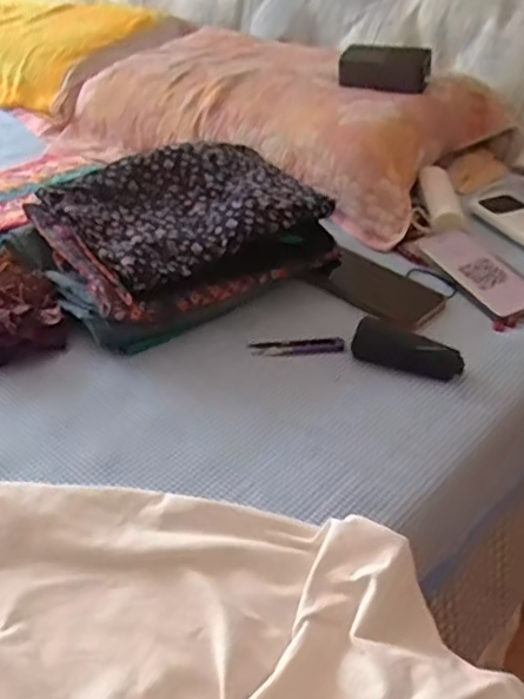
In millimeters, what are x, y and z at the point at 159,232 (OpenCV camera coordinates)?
(-113, -127, 732)

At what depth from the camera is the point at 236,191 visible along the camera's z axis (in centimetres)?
78.3

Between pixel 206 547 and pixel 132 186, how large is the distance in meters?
0.451

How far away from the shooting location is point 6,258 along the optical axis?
30.02 inches

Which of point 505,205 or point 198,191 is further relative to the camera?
point 505,205

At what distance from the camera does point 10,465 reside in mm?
598

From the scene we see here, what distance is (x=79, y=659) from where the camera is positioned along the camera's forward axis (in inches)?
17.16

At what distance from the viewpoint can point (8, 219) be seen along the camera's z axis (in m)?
0.800

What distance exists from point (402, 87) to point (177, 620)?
2.772ft

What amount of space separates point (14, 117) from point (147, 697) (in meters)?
1.187

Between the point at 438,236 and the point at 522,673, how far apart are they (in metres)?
0.621

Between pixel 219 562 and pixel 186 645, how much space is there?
2.68 inches

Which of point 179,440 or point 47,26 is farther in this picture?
point 47,26

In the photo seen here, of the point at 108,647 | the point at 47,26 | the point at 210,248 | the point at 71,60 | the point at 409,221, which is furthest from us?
the point at 47,26

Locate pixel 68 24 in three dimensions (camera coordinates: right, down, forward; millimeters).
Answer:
(-388, -649, 1341)

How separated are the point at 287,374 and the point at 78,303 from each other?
238mm

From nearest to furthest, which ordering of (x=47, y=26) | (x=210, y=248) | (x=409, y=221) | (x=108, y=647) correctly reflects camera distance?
(x=108, y=647)
(x=210, y=248)
(x=409, y=221)
(x=47, y=26)

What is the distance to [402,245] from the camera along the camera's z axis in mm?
895

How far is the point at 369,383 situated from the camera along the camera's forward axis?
2.258ft

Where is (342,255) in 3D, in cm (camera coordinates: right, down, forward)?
(9.8, -11.6, 84.9)

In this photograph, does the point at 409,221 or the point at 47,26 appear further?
the point at 47,26

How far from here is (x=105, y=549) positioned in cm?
50.0

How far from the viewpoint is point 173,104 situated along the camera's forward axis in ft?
3.539
